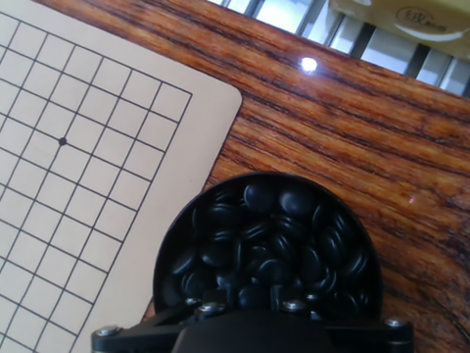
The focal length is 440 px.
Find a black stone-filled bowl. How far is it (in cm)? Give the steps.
Pixel: (267, 236)
Edge pixels: (163, 239), (373, 247)
Apparent size = sqrt((373 - 163)^2 + (247 - 239)^2) = 210 px
True size ≈ 12.0 cm
Distance = focal length * true size / apparent size = 440 * 12.0 / 210 = 25.1 cm
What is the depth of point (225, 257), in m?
0.260
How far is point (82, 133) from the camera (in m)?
0.316
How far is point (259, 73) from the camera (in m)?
0.311
